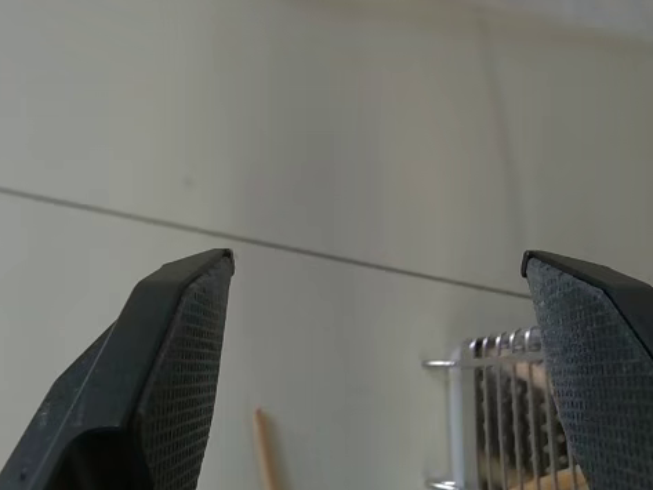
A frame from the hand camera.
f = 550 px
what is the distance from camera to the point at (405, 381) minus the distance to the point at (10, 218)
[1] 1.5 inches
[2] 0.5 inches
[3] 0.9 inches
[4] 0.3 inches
1
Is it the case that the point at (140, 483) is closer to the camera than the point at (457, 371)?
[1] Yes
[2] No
1
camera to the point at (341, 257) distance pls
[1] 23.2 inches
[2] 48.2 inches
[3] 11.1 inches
3
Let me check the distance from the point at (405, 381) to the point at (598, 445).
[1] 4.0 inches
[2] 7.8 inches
2
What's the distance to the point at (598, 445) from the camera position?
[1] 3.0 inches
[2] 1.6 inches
1
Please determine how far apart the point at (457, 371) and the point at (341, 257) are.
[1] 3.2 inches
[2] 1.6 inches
1
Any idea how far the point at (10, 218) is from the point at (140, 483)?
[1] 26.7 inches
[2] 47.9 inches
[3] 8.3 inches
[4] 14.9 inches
3
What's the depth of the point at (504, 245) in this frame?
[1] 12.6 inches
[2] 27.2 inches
1
